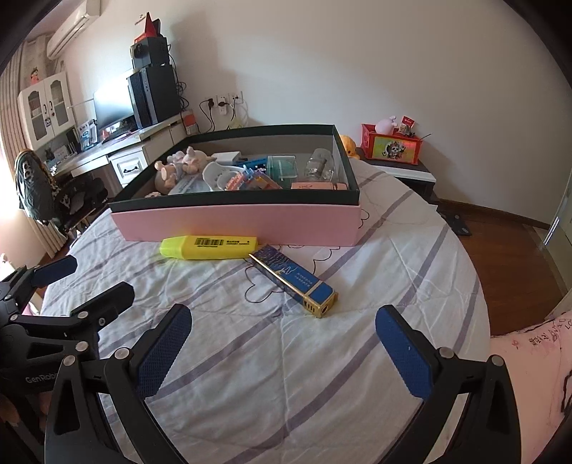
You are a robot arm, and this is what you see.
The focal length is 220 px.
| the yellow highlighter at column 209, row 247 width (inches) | 1.0 |
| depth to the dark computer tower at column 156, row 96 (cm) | 87.9 |
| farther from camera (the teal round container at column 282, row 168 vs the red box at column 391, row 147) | red box |
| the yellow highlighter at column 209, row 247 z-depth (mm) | 199 |
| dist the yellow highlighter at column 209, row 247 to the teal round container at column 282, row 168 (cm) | 11.3 |
